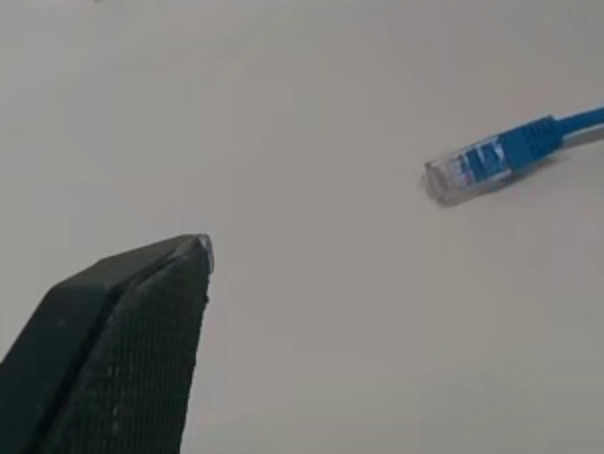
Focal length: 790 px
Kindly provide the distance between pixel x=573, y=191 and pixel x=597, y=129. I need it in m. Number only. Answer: 0.029
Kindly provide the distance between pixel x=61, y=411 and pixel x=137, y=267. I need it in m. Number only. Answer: 0.024
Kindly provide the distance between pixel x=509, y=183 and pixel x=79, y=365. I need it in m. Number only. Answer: 0.156
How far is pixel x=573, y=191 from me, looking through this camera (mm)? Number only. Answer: 205
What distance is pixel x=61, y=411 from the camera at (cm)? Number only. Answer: 6.8
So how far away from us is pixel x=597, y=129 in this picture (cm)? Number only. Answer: 22.1
